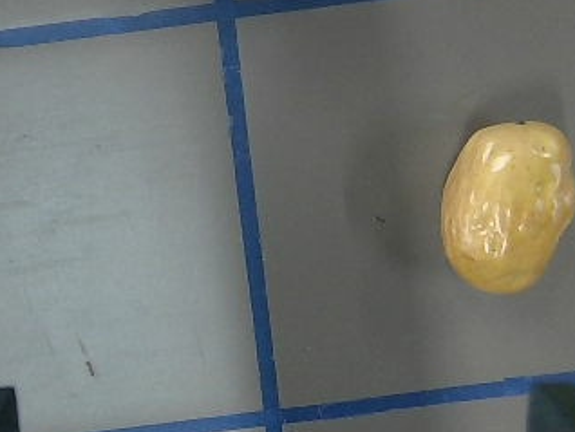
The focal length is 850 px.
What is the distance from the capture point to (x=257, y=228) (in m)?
0.480

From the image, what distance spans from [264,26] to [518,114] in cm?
14.9

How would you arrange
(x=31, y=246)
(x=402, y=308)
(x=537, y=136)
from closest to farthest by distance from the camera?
1. (x=537, y=136)
2. (x=31, y=246)
3. (x=402, y=308)

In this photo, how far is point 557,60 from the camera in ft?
1.560

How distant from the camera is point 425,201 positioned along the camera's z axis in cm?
48.7

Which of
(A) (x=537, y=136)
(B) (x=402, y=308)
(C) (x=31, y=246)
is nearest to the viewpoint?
(A) (x=537, y=136)

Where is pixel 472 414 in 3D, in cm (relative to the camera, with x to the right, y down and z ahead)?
(10.9, 11.8, 51.8)

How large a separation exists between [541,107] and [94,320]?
0.279 metres

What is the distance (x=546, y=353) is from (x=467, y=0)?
8.28 inches

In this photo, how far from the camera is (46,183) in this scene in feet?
1.515

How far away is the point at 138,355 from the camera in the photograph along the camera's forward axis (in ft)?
1.606

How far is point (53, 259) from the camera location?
1.548 ft

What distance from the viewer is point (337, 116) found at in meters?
0.470

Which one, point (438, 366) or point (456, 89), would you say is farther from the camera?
point (438, 366)

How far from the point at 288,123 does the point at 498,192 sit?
0.117 m

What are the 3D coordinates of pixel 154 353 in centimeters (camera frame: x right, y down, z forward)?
(-7.7, 8.0, 49.0)

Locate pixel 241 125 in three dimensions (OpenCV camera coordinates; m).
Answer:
(-0.026, -0.050, 0.466)

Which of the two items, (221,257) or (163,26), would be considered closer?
(163,26)

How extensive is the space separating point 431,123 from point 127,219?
17.8 centimetres

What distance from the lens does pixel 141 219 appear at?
47.2cm

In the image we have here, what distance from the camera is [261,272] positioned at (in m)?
0.486

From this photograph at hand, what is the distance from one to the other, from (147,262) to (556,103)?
24.5 cm

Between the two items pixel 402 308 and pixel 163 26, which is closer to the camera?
pixel 163 26
